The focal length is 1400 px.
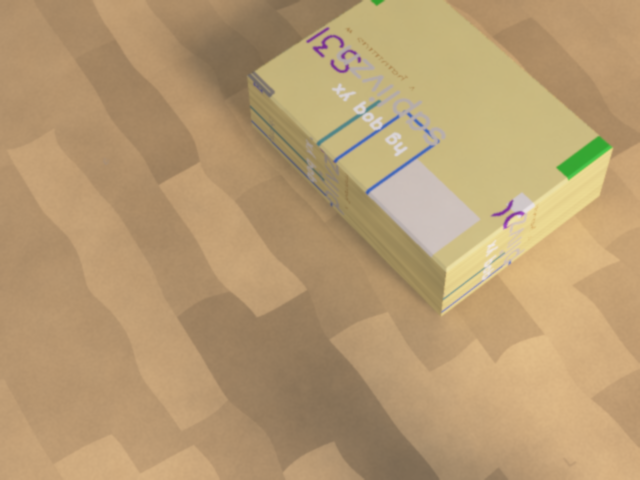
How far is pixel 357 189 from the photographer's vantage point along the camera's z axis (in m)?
0.407

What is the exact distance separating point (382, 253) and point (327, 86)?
2.08 inches

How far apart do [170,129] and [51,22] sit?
62 mm

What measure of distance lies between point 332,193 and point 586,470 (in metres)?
0.111

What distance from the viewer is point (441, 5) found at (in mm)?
438

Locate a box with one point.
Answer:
(428, 142)

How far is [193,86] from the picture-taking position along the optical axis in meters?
0.458

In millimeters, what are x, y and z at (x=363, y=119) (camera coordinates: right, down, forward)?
(13, -36, 416)

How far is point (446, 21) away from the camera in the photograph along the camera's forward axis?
435 mm

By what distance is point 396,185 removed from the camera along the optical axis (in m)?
0.404

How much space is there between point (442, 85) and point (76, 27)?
0.131m

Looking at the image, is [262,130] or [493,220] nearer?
[493,220]

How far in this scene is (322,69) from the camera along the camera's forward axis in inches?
16.77

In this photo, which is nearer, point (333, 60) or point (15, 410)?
point (15, 410)

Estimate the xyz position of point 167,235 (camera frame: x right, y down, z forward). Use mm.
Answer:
(-47, -1, 429)

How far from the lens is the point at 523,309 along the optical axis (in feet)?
1.356

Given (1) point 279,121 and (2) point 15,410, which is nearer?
(2) point 15,410

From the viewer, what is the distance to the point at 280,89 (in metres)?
0.422
